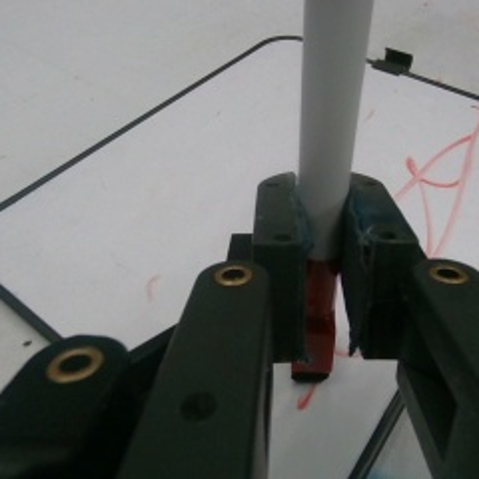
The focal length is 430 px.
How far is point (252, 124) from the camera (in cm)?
20.1
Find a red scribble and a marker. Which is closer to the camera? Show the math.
Red scribble: pixel (418, 182), depth ≈ 17.7 cm
Marker: pixel (318, 132), depth ≈ 9.0 cm
Depths: 9.0 < 17.7
Closer: marker
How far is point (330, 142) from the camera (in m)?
0.09
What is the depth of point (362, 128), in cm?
20.0
